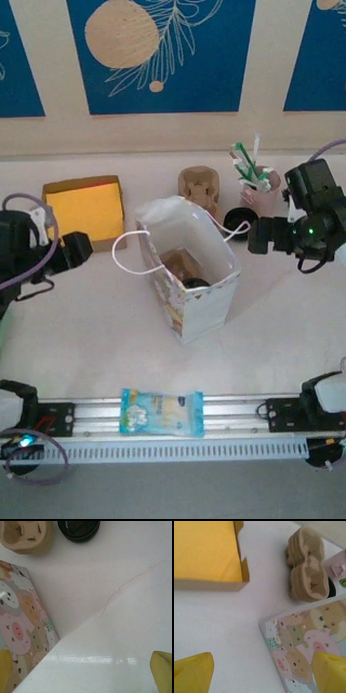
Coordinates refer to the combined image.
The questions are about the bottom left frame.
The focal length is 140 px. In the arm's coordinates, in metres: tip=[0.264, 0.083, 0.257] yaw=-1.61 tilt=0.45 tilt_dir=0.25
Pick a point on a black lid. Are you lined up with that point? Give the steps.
Black lid: at (78, 529)
Going straight down, the gripper lands at: (94, 617)
Gap right in the picture: about -0.036 m
Gap up in the picture: about 0.195 m
Picture right, in the arm's axes = (cos(yaw), sin(yaw)) = (cos(-1.61), sin(-1.61)) = (-0.039, -0.999)
Picture up, in the arm's axes = (-sin(yaw), cos(yaw)) = (0.999, -0.039)
Move = gap right * picture right + gap up * picture up = -0.036 * (-0.039, -0.999) + 0.195 * (0.999, -0.039) = (0.196, 0.028) m
Goal = tip + move = (0.264, 0.083) + (0.196, 0.028) = (0.460, 0.111) m
Length of the move = sqrt(0.196^2 + 0.028^2) = 0.198 m
Lined up (within 0.02 m)? 0.198 >= 0.02, so no
